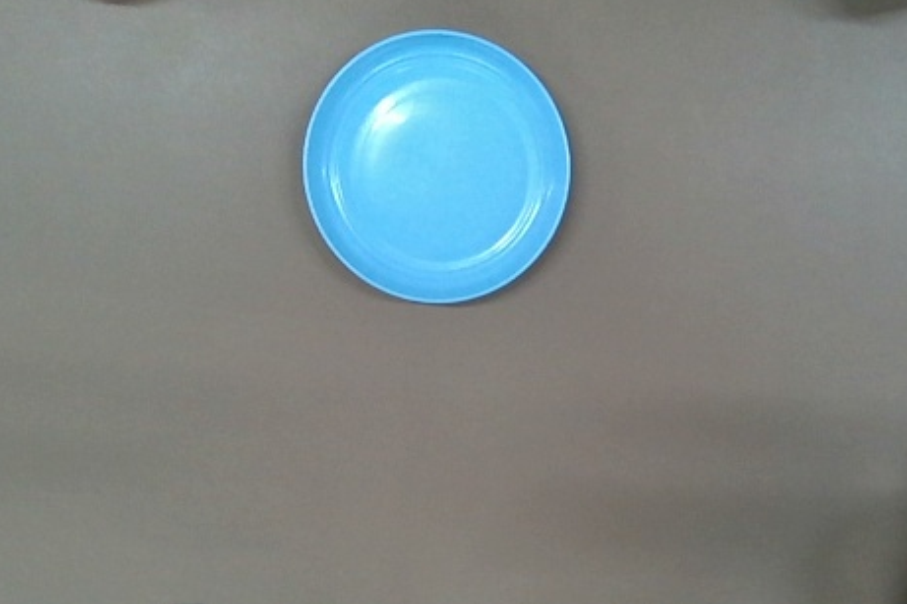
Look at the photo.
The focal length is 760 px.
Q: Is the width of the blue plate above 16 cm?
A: yes
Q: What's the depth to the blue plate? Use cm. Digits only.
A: 58
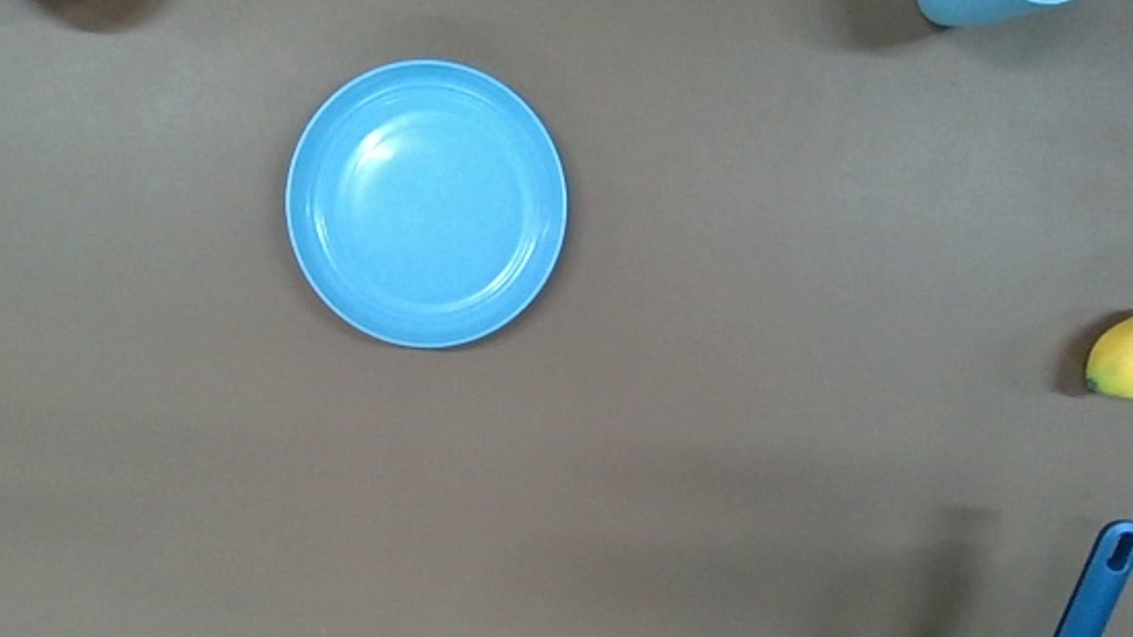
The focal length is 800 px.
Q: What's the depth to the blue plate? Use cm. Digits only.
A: 58
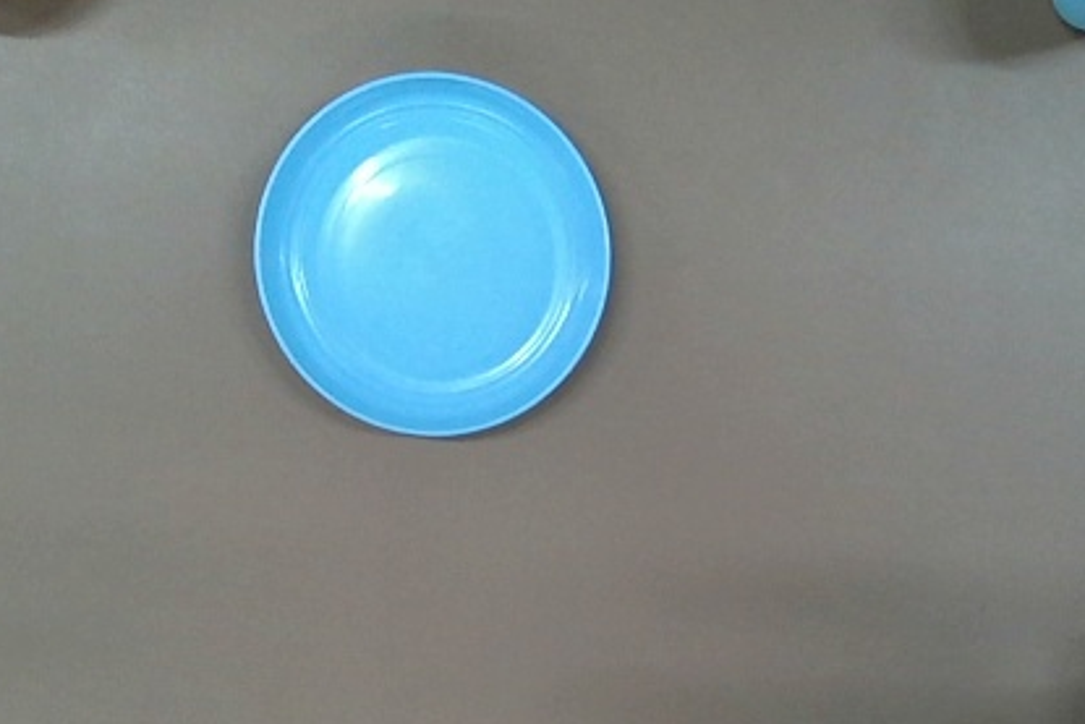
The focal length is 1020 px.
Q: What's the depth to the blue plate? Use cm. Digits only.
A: 58
